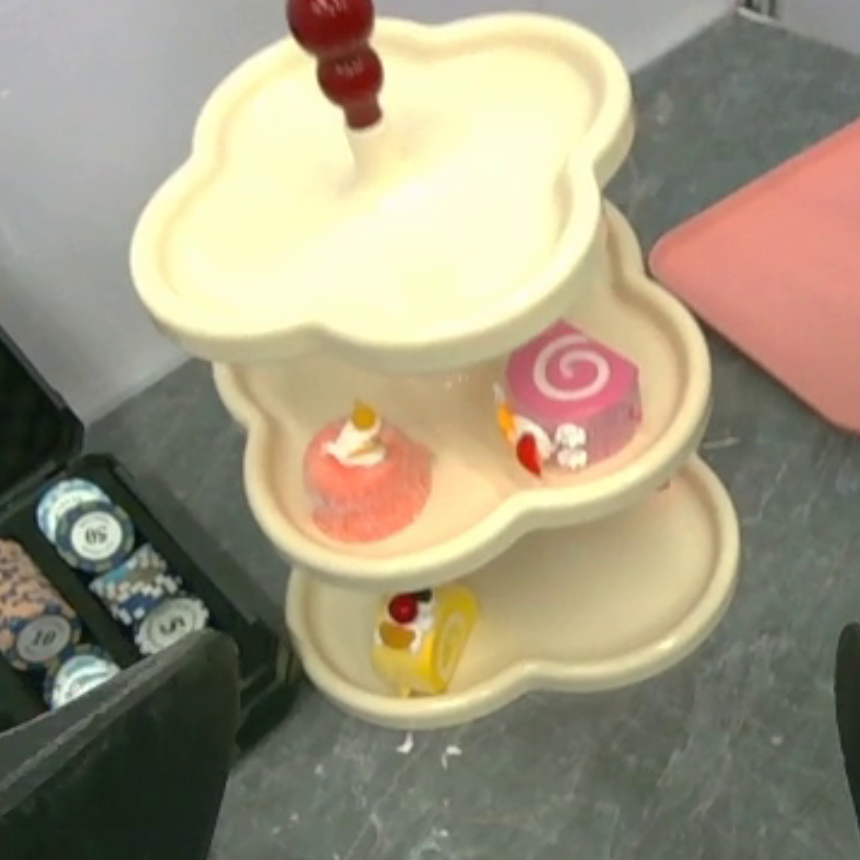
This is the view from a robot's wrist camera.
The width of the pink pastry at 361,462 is 0.053 m.
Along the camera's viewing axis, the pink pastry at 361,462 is 0.436 m out.
